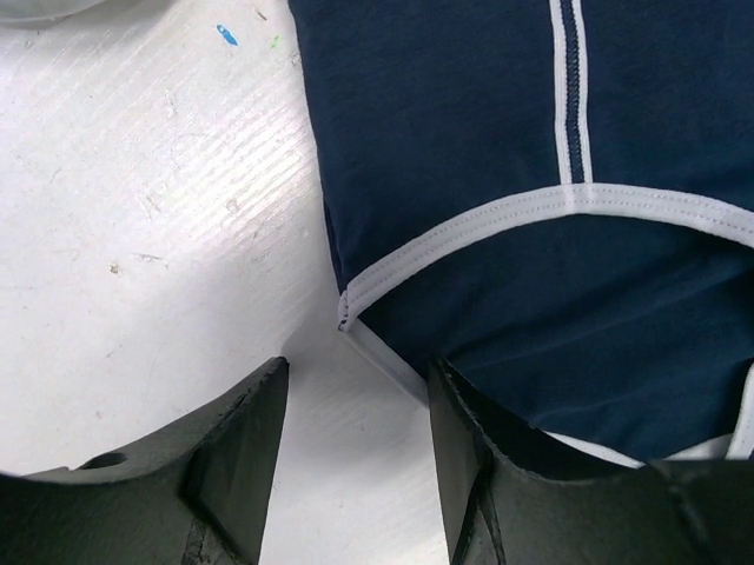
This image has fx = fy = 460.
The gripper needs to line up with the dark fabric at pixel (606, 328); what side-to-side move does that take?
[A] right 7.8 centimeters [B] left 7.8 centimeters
[A]

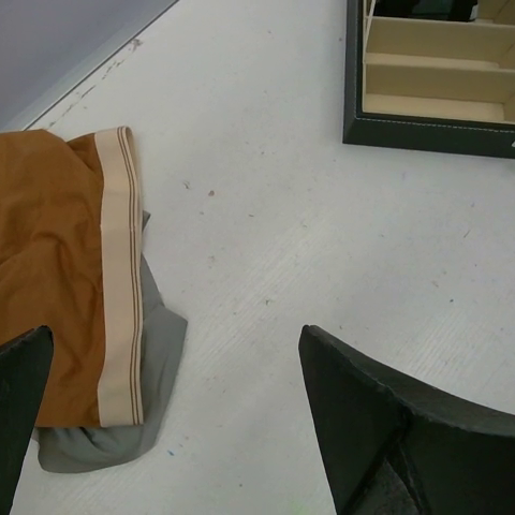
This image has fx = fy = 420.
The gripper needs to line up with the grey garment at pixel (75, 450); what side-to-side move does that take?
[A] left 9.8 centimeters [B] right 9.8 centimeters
[A]

